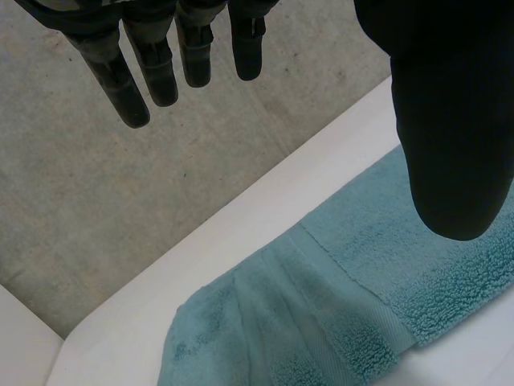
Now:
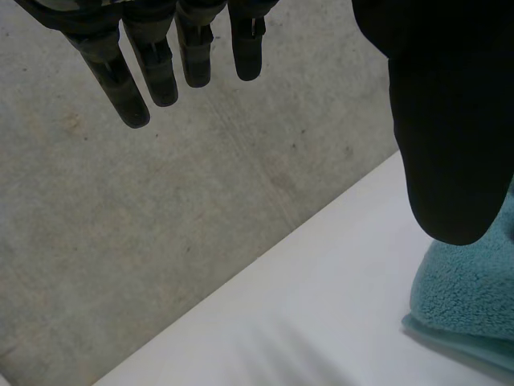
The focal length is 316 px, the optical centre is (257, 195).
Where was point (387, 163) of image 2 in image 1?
[378, 89]
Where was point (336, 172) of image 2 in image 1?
[328, 97]
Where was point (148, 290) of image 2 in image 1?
[147, 215]
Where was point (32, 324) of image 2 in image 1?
[36, 249]
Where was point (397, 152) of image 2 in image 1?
[388, 77]
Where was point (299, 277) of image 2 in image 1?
[297, 190]
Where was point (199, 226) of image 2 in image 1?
[194, 151]
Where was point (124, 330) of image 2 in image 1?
[128, 254]
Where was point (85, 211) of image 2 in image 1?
[77, 137]
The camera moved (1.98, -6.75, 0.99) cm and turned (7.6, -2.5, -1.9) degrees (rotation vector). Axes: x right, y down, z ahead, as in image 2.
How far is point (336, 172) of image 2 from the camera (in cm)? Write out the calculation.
Match in image 1: (328, 97)
Lens distortion: small
Corrected for the turn = (328, 97) rotated by (-7.6, 2.5, 1.9) degrees = (343, 143)
Parallax in y = 143 - 172 = -29 px
Pixels from centre = 143 - 195 = -52 px
Depth = (focal length * move down - pixels from centre * move ahead) / parallax = (316 * (-6.75) - (-52) * 0.99) / (-29) = (-2133 - (-51.48)) / (-29) = -2081.52 / (-29) = 71.8 cm
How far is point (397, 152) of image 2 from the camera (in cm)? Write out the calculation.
Match in image 1: (388, 77)
Lens distortion: small
Corrected for the turn = (388, 77) rotated by (-7.6, 2.5, 1.9) degrees = (402, 125)
Parallax in y = 125 - 152 = -27 px
Pixels from centre = 125 - 195 = -70 px
Depth = (focal length * move down - pixels from centre * move ahead) / parallax = (316 * (-6.75) - (-70) * 0.99) / (-27) = (-2133 - (-69.3)) / (-27) = -2063.7 / (-27) = 76.4 cm
